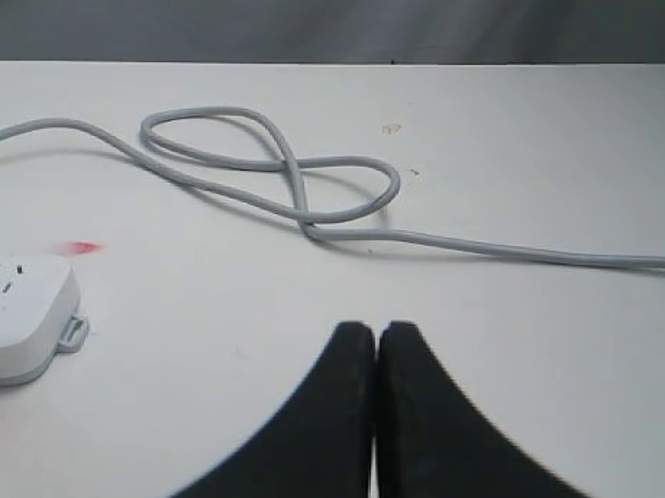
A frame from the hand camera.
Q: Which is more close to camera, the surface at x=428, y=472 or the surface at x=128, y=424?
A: surface at x=428, y=472
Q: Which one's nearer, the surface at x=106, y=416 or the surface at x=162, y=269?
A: surface at x=106, y=416
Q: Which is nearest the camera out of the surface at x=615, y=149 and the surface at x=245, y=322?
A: surface at x=245, y=322
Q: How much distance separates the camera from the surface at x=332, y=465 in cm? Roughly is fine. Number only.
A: 7
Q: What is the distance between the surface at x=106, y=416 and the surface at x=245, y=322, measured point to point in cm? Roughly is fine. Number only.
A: 8
